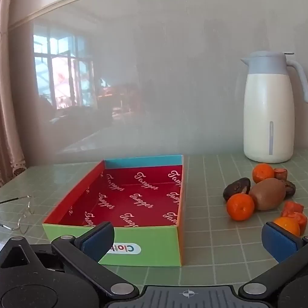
(1) Which is farther away in this picture, the brown kiwi at pixel <268, 198> or the point at <28, 12>?
Solution: point at <28, 12>
(2) Which is farther away in this picture, the point at <108, 63> or the grey lid at pixel <267, 64>?
Solution: point at <108, 63>
(3) Which is farther away in this picture, the point at <215, 173> or the point at <16, 163>?
Solution: point at <16, 163>
(4) Which is farther away in this picture, the point at <53, 250> or the point at <55, 157>?
Solution: point at <55, 157>
